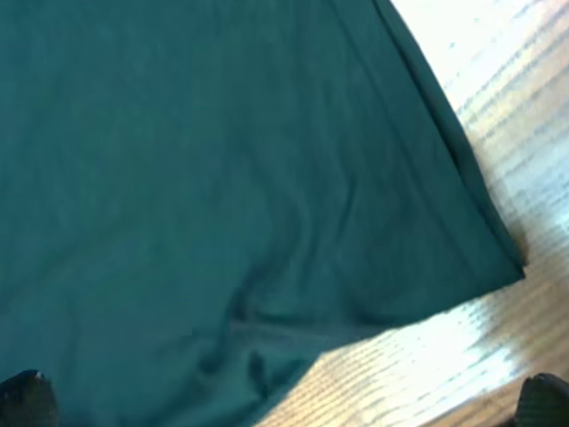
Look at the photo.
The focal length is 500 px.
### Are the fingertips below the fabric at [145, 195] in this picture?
Yes.

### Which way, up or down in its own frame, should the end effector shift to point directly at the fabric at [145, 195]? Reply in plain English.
In the gripper's frame, the vertical direction toward the fabric at [145, 195] is down.

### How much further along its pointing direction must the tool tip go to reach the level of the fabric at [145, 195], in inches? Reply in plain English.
Counting only the direction the gripper points, the fabric at [145, 195] is ahead of the jaw tips by 7.9 inches.

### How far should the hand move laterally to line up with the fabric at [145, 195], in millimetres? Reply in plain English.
Measured sideways from the fingers, the position of the fabric at [145, 195] is 84 millimetres left.

